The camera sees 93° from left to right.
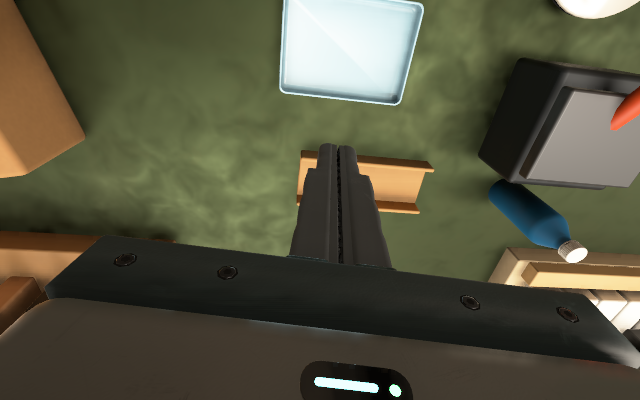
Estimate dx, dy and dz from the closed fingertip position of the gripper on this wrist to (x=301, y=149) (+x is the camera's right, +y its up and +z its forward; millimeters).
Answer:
(-41, 57, 297)

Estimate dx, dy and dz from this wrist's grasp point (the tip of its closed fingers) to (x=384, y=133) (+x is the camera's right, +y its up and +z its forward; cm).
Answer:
(9.4, 8.2, 29.1)

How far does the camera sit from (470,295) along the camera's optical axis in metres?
0.076

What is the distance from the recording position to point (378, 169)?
52.5cm

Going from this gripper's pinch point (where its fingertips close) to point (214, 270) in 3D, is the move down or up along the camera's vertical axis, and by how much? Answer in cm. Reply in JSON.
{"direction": "down", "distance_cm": 4.3}

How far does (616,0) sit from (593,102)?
0.150 metres

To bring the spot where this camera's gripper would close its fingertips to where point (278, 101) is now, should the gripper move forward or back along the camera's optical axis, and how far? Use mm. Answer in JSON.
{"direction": "forward", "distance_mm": 254}

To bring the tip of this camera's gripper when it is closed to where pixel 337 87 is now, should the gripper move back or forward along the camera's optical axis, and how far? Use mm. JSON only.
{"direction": "forward", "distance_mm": 246}

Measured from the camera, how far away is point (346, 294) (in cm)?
7.1

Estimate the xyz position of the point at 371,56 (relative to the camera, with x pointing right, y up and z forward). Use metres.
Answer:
(0.073, 0.203, 0.433)

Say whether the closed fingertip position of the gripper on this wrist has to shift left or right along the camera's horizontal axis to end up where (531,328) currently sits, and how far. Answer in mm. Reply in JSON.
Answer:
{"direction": "right", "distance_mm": 37}

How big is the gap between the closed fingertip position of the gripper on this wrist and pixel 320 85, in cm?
28.2

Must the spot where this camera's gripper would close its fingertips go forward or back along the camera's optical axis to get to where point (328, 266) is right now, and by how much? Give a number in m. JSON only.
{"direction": "back", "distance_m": 0.128}

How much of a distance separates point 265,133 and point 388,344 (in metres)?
0.457

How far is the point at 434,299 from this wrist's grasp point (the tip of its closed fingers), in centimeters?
14.3

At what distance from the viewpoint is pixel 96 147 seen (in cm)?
48.1

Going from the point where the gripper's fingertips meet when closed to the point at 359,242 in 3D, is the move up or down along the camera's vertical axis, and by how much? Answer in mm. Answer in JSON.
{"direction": "down", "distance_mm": 41}

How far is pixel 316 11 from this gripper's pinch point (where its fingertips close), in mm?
294

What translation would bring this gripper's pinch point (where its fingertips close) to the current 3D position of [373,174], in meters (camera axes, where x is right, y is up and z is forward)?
(0.082, 0.018, 0.323)

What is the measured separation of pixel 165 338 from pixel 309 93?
426mm
